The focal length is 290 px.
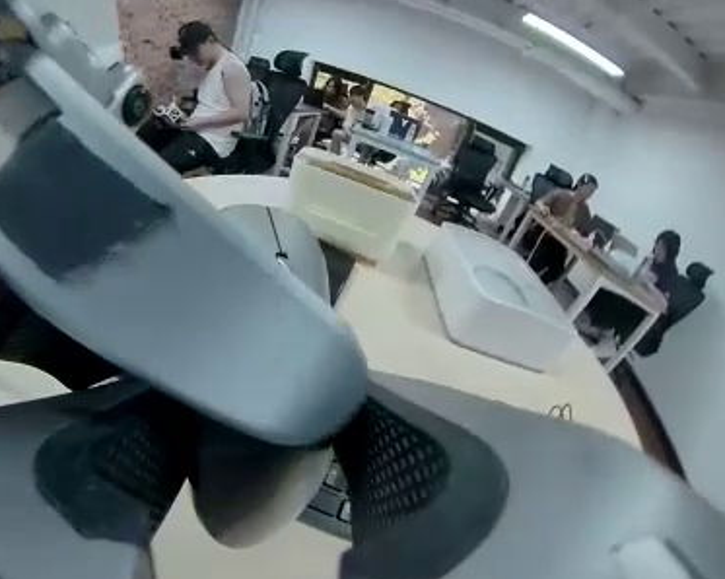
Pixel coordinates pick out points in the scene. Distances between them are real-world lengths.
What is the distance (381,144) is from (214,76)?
1527mm

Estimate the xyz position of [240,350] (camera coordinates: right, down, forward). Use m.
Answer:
(-0.026, 0.014, 0.062)

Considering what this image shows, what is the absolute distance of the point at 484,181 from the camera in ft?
12.646

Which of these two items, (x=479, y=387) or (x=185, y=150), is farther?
(x=185, y=150)

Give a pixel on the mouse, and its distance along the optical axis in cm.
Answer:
[251, 490], 6.7 cm

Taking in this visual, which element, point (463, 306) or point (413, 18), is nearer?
point (463, 306)

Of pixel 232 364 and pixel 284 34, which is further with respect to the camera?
pixel 284 34

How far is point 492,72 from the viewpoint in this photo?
3505mm

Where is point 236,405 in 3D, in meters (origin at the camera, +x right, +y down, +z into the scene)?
(-0.027, 0.028, 0.063)

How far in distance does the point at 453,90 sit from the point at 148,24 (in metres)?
4.038

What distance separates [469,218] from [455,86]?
1.876m

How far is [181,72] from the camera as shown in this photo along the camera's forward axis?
2.574 metres

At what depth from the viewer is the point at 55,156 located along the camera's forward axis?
0.106 feet

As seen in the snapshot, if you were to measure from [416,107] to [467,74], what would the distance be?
0.868 metres

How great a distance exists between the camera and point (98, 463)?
1.41 inches

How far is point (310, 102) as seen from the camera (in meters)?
3.072

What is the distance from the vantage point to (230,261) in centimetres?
5.7

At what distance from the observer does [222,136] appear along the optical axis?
135.7 centimetres
